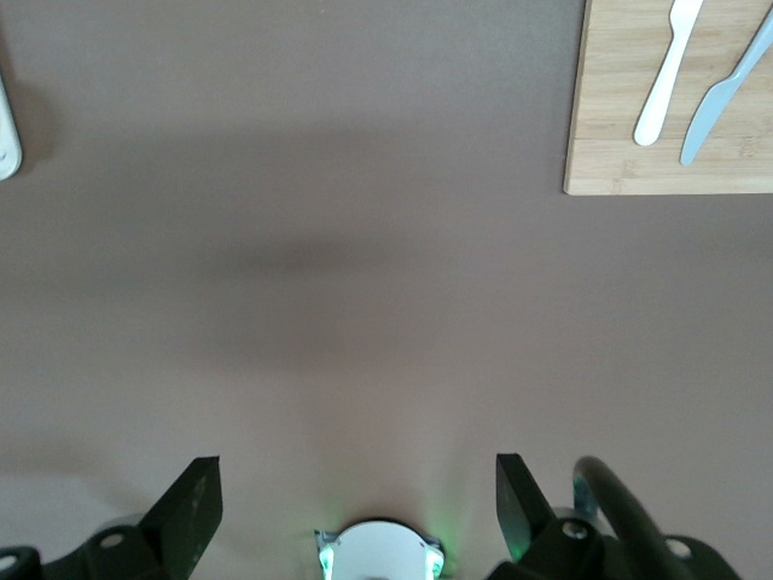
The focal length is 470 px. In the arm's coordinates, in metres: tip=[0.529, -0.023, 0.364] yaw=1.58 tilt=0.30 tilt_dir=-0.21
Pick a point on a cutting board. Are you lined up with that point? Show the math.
Cutting board: pixel (627, 122)
Spot straight below the gripper: (397, 211)
Offset right in the image ~ 0.220 m
Offset up in the image ~ 0.089 m
Image right, in the arm's axes = (cos(yaw), sin(yaw)) = (cos(1.58), sin(1.58)) = (-0.009, 1.000)
Image up, in the arm's axes = (-sin(yaw), cos(yaw)) = (-1.000, -0.009)
Move = offset right * image right + offset up * image up = 0.220 * (-0.009, 1.000) + 0.089 * (-1.000, -0.009) = (-0.091, 0.219) m
Target = tip + move = (0.529, -0.023) + (-0.091, 0.219) = (0.438, 0.196) m
Length of the move = sqrt((-0.091)**2 + 0.219**2) = 0.237 m
Lined up (within 0.02 m)? 0.237 >= 0.02, so no
